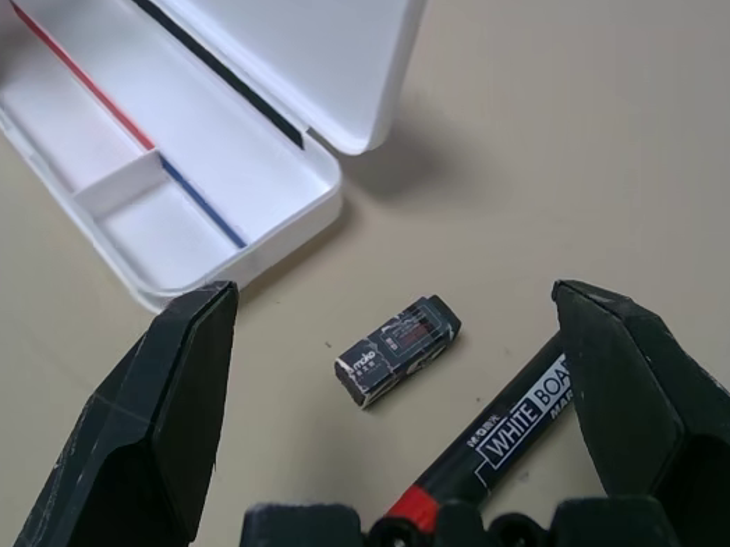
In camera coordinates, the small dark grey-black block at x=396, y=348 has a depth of 17.6cm.
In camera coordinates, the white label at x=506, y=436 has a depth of 16.4cm.
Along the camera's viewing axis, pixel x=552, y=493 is 16.3cm out.
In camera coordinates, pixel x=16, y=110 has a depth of 23.5cm.
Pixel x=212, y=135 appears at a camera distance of 22.6cm.
